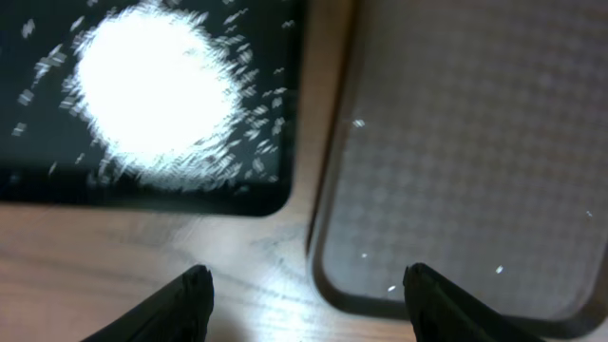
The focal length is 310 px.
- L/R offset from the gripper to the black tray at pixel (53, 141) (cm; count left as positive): 19
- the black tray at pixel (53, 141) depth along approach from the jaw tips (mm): 144
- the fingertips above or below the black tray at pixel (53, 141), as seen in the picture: below
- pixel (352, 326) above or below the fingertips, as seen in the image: below
